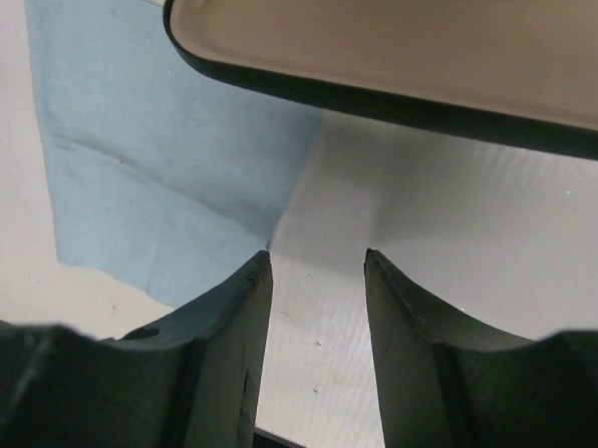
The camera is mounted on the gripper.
Is the light-blue cloth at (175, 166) on the gripper's line, within 3.2 centimetres?
No
Still short of the light-blue cloth after the jaws advance 2.3 centimetres straight ahead?
Yes
